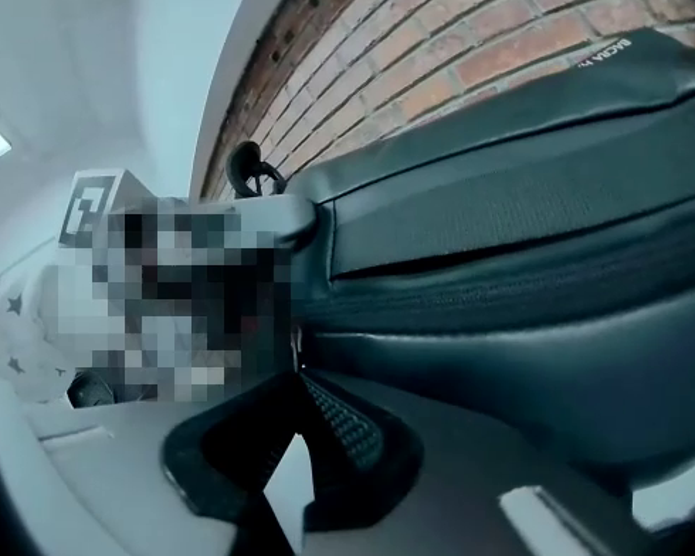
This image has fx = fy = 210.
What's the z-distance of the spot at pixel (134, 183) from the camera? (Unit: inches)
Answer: 3.6
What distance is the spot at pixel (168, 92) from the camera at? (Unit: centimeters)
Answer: 58.4
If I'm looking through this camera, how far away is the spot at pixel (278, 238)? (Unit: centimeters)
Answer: 11.5
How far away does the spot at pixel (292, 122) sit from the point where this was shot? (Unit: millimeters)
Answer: 515
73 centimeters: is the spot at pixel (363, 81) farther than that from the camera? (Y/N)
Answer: N
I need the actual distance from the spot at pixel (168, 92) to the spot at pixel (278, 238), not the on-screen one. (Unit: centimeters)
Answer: 126.9
